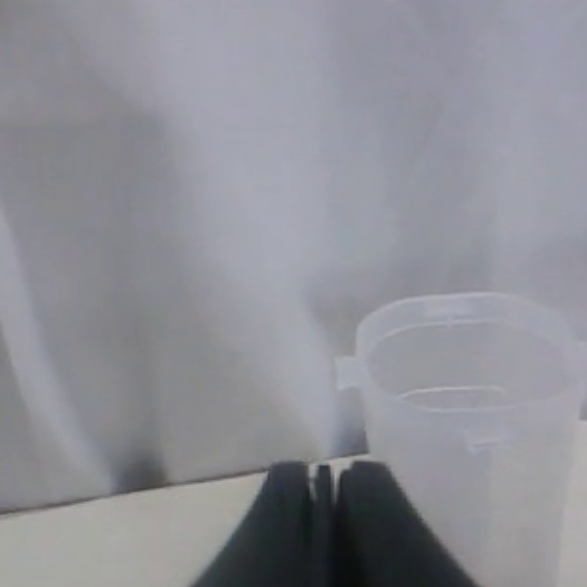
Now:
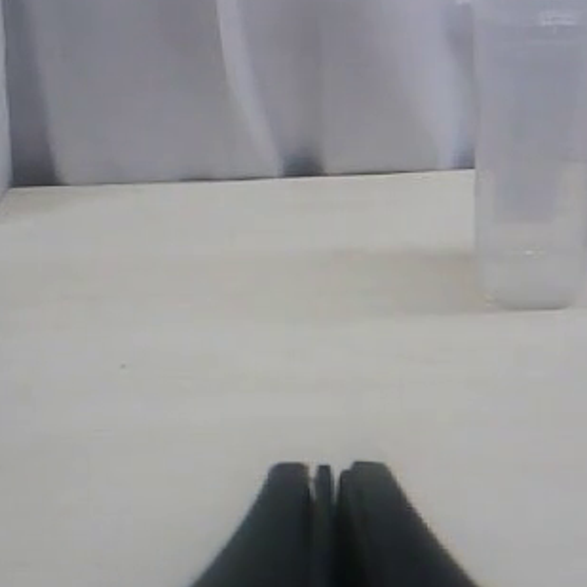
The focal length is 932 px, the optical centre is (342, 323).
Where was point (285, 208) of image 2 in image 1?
[120, 556]
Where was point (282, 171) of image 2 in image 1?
[113, 487]
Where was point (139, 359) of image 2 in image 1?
out of view
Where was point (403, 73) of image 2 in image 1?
[260, 361]
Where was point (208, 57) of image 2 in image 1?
out of view
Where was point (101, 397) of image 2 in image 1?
out of view
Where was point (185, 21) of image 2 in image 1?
out of view
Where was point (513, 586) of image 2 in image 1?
out of view
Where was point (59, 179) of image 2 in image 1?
out of view
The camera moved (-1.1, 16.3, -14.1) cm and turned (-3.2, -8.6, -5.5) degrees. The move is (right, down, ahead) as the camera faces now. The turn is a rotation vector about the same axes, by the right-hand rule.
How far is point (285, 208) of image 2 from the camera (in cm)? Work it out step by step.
In image 1: (120, 556)
Lens distortion: small
Without the rotation = (120, 556) rotated by (3.2, 8.6, 5.5) degrees = (247, 481)
Disparity in y = 481 - 208 = 273 px
Pixels from centre = 481 - 323 = 158 px
Depth = (focal length * move down - pixels from centre * move ahead) / disparity = (932 * 16.3 - 158 * (-14.1)) / 273 = (15191.6 - (-2227.8)) / 273 = 17419.4 / 273 = 63.8 cm
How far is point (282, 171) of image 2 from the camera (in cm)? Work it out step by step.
In image 1: (113, 487)
Lens distortion: small
Without the rotation = (113, 487) rotated by (3.2, 8.6, 5.5) degrees = (247, 415)
Disparity in y = 415 - 171 = 244 px
Pixels from centre = 415 - 323 = 92 px
Depth = (focal length * move down - pixels from centre * move ahead) / disparity = (932 * 16.3 - 92 * (-14.1)) / 244 = (15191.6 - (-1297.2)) / 244 = 16488.8 / 244 = 67.6 cm
